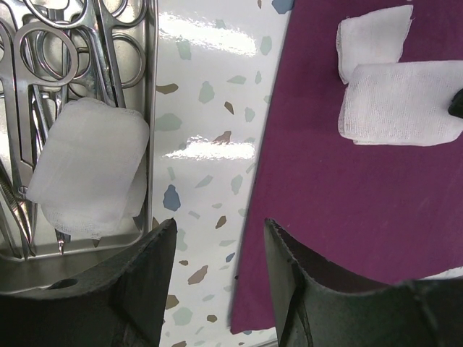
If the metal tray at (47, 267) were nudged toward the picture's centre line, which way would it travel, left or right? Right
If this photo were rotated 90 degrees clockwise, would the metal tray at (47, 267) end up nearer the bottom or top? Top
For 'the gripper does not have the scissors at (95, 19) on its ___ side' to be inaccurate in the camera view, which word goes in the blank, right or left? Left
